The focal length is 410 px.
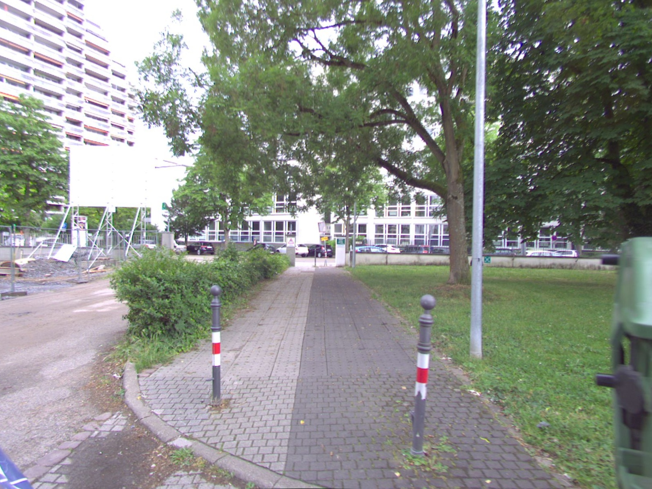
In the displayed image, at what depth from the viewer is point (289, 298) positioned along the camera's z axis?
348 inches

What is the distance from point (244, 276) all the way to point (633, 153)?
17.1m

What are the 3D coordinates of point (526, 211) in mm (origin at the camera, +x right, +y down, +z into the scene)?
(7193, -1167, 14951)

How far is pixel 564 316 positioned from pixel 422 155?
6.75 metres

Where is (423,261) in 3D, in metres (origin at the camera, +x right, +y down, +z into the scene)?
(5.84, 0.98, 24.73)

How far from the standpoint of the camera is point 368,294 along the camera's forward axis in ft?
32.4

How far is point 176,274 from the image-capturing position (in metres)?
5.20

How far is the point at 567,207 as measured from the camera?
43.4 ft

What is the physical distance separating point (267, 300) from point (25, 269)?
13328mm

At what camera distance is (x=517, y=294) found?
10.0 metres

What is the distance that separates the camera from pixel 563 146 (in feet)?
43.4

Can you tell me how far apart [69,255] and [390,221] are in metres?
41.4

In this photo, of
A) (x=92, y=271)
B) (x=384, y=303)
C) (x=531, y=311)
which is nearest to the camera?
(x=531, y=311)

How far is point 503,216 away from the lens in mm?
14443

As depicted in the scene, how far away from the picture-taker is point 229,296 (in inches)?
338

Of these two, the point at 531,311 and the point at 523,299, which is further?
the point at 523,299

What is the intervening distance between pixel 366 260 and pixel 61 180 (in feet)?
70.7

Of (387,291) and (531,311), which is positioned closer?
(531,311)

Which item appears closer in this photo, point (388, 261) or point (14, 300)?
point (14, 300)

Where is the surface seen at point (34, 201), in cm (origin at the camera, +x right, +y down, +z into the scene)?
(-2041, -295, 2754)

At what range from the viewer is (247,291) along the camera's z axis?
9.51 metres

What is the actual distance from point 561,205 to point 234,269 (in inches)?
423

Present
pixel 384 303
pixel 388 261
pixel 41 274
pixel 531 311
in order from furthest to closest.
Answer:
pixel 388 261, pixel 41 274, pixel 384 303, pixel 531 311
